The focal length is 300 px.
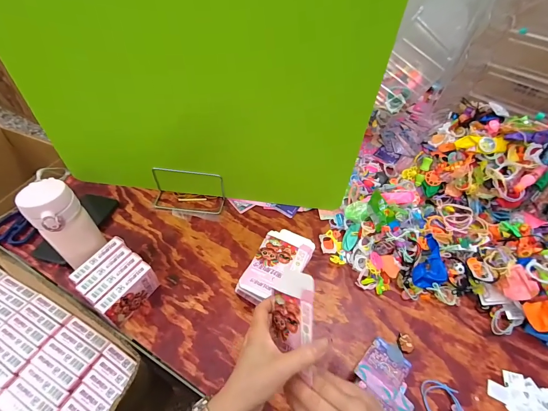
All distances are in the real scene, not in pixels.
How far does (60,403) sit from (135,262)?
23.7cm

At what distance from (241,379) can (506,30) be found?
2.549ft

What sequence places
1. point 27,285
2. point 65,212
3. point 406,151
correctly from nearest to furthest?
point 65,212 → point 27,285 → point 406,151

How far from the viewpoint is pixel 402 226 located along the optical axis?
0.593m

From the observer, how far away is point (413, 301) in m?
0.537

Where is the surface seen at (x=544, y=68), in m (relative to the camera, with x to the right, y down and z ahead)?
(0.753, -0.382, 0.828)

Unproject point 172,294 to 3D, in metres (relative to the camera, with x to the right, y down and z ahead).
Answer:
(-0.181, 0.159, 0.531)

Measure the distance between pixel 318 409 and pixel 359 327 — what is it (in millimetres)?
205

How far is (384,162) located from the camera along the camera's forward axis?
0.794 m

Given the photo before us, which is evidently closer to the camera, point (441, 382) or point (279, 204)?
point (441, 382)

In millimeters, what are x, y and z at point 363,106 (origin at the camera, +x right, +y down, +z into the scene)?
(149, -166, 496)

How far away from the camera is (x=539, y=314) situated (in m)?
0.490

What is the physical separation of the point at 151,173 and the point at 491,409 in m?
0.719

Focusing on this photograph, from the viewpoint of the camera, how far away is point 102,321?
484mm

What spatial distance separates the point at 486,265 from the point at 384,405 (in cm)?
31.2

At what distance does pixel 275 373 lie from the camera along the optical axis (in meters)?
0.321

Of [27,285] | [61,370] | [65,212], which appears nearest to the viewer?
[65,212]

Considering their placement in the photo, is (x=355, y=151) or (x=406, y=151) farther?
(x=406, y=151)

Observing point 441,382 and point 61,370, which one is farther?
point 61,370

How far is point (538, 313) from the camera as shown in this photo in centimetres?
49.2

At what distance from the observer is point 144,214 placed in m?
0.644

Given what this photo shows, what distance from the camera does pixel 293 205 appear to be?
2.200 feet

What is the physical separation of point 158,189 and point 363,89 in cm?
48.8
